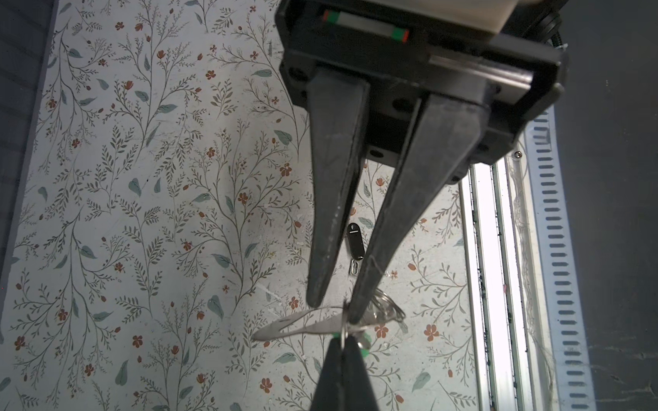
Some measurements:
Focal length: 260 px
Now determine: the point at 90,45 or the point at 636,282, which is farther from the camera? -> The point at 90,45
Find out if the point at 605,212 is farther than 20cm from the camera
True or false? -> True
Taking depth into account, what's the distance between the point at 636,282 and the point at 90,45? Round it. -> 91cm
